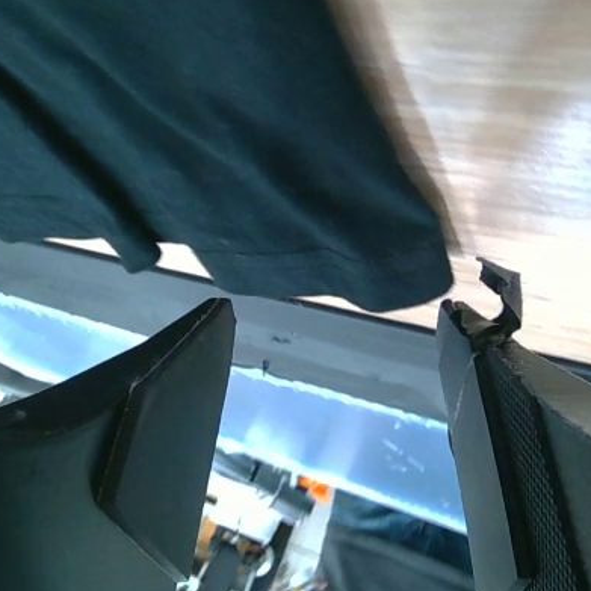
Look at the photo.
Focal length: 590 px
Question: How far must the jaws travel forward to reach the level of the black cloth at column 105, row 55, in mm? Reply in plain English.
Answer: The black cloth at column 105, row 55 lies ahead of the gripper tips, along the gripper axis, by 46 millimeters.

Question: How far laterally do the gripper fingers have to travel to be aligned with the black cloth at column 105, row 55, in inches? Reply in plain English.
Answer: To line the gripper up with the black cloth at column 105, row 55, it needs to move 2.2 inches left.

